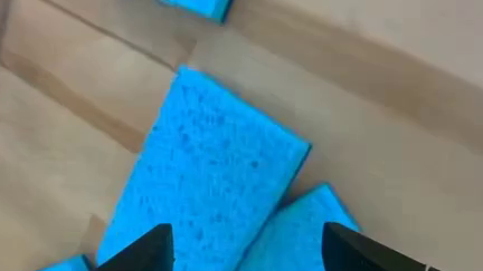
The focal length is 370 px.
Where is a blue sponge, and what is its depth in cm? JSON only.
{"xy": [221, 158], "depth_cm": 14.3}
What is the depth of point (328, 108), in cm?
13.8
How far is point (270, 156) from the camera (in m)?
0.14
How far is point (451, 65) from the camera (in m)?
0.12
